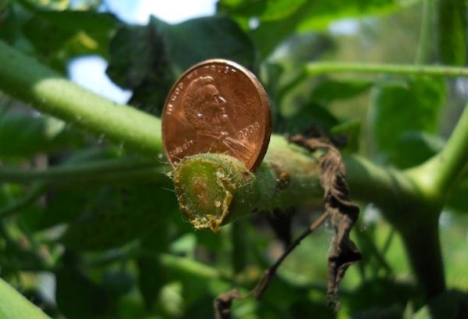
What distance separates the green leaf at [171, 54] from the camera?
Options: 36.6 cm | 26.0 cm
26.0 cm

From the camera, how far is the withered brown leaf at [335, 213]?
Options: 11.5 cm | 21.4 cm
21.4 cm

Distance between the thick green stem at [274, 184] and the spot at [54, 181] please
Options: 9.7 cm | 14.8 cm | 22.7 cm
9.7 cm

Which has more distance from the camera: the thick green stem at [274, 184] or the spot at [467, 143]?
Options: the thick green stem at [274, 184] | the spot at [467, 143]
the spot at [467, 143]

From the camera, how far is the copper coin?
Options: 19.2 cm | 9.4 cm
19.2 cm

